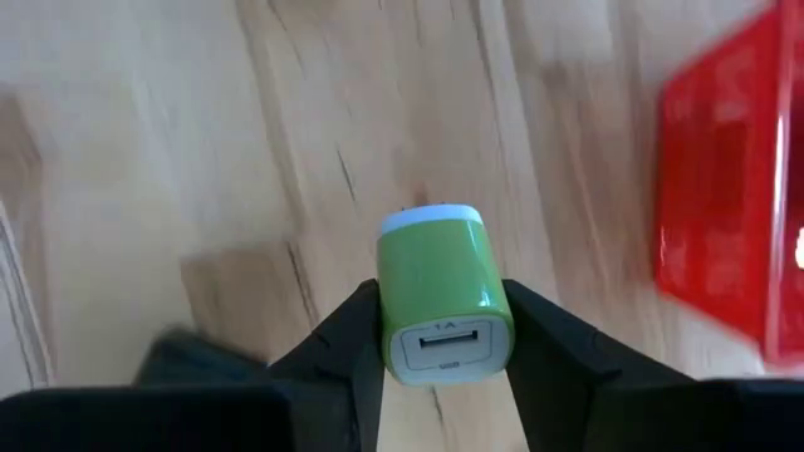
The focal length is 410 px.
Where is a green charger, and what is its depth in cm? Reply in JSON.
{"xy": [447, 320], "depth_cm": 8.0}
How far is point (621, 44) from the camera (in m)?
0.162
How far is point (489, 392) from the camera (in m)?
0.156
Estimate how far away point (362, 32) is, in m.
0.144
